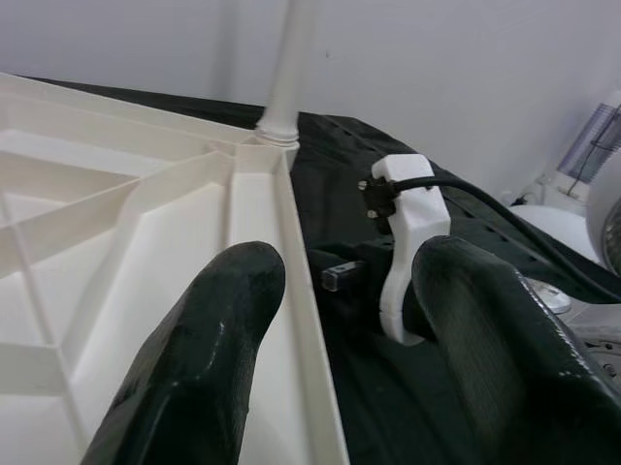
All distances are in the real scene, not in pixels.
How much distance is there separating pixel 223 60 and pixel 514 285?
62.1 cm

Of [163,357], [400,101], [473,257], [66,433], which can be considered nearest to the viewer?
[163,357]

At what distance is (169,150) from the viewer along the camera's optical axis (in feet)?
1.09

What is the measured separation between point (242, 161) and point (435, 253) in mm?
284

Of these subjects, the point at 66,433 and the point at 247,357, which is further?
the point at 66,433

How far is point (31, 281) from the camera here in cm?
18.5

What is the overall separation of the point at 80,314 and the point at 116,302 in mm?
16

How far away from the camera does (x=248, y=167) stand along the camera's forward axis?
35.7cm

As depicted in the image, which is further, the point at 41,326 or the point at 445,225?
the point at 445,225

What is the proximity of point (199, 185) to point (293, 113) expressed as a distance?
0.12 m

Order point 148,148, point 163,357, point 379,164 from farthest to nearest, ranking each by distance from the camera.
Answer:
point 148,148, point 379,164, point 163,357

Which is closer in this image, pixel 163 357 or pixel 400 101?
pixel 163 357

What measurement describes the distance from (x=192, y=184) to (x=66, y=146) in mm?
102

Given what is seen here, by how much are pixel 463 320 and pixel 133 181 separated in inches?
9.00

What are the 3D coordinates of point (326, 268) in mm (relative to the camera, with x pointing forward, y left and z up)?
(245, -8, -22)

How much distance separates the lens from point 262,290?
83mm

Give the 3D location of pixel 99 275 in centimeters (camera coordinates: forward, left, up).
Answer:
(20.0, 10.8, -2.2)

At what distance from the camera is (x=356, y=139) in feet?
2.22

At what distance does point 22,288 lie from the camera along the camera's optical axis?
18.0cm

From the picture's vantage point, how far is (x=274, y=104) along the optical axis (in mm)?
376

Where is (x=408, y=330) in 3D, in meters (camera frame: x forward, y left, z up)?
(0.218, -0.053, -0.054)

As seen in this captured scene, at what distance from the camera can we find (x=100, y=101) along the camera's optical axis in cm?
30.8

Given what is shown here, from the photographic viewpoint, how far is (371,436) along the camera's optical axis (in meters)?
0.20
